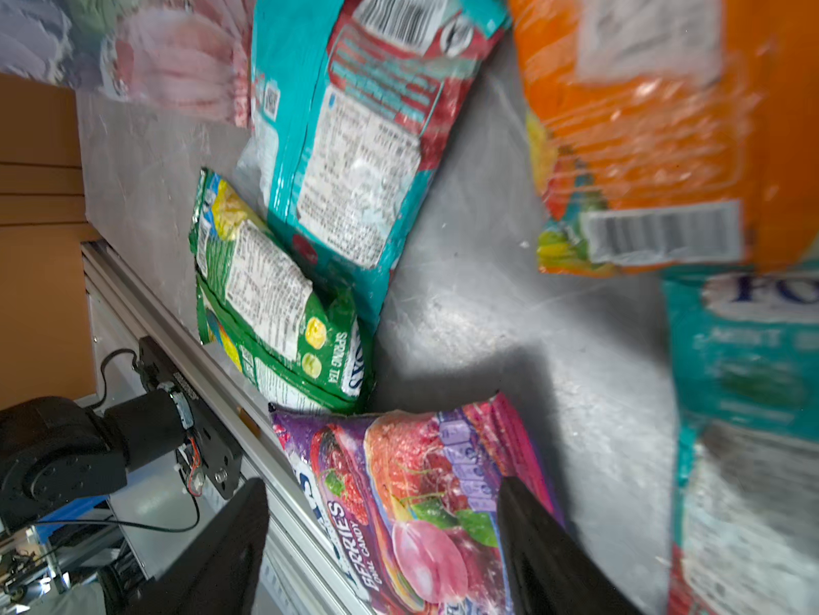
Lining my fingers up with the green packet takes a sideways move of 1.7 inches to the left.
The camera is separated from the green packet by 6.7 inches.
